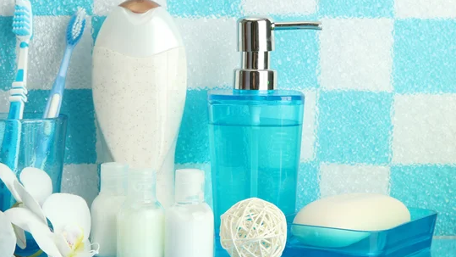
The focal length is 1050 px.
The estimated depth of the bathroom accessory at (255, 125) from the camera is 82.5 centimeters.
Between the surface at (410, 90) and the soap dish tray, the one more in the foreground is the soap dish tray.
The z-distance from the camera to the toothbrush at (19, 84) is 82.3 centimeters.
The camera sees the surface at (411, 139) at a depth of 88.8 centimeters.
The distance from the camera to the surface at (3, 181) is 76.8 centimeters.
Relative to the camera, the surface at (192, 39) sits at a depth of 88.1 centimeters.
